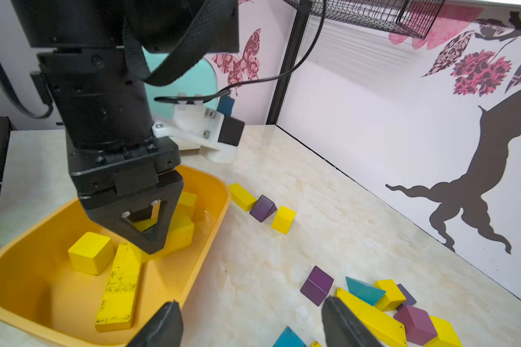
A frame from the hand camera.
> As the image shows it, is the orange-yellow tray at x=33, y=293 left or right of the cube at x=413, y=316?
left
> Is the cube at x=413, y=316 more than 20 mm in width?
yes
